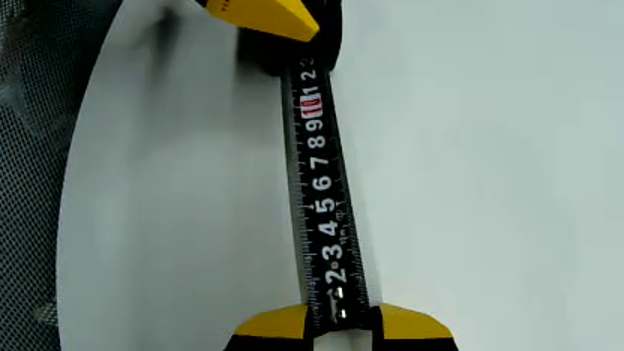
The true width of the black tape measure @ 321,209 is 0.9 inches.
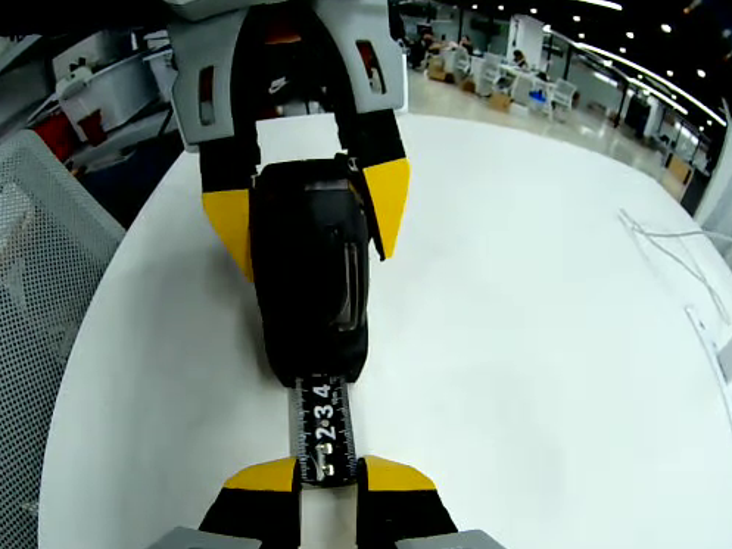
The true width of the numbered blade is 0.9 inches.
